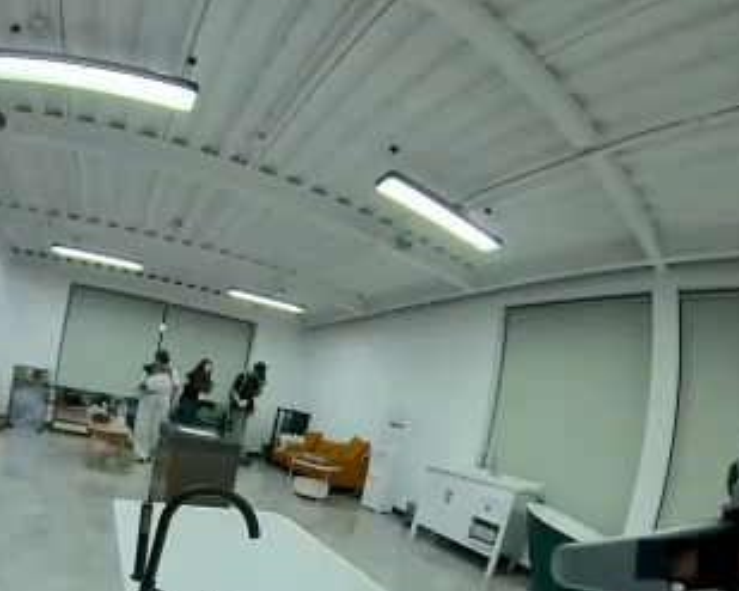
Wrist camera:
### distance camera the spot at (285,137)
8.8 feet.

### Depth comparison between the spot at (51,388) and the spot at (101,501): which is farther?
The spot at (51,388).

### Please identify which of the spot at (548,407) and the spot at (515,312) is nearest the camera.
The spot at (548,407).

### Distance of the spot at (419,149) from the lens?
9.1 feet.

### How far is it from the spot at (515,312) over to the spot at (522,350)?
1.5 feet.

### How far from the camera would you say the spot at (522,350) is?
13.2 feet.

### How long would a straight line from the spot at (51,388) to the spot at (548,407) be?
20.5 feet.

